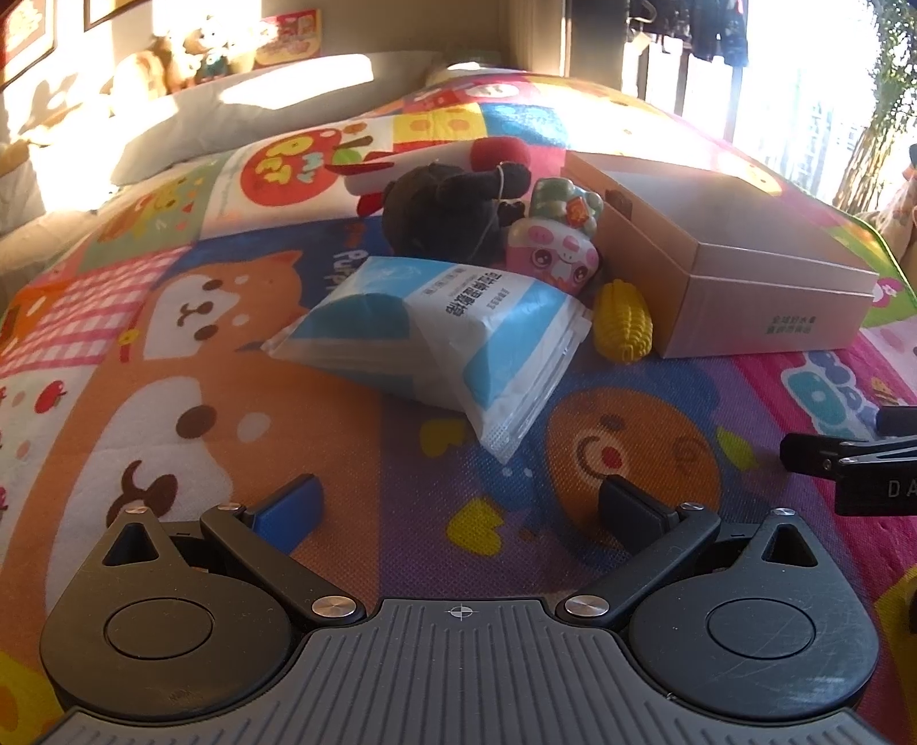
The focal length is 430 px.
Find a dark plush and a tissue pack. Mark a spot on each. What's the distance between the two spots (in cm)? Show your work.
Dark plush: at (441, 212), depth ≈ 22.3 cm
Tissue pack: at (441, 338), depth ≈ 15.2 cm
Difference in the image plane ≈ 7.6 cm
Depth difference = 22.3 − 15.2 = 7.1 cm
Distance = √(difference in the image plane² + depth difference²) = √(7.6² + 7.1²) = 10.4 cm
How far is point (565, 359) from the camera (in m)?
0.18
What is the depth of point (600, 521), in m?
0.14
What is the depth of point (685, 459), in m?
0.16
